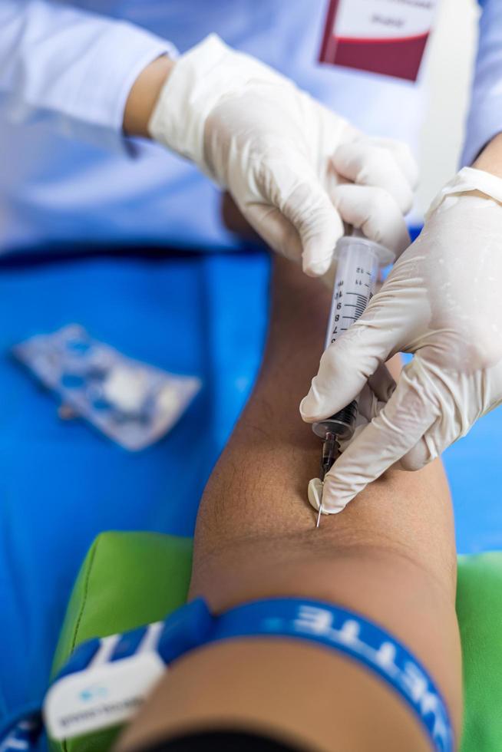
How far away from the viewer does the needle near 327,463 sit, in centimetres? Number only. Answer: 38.5
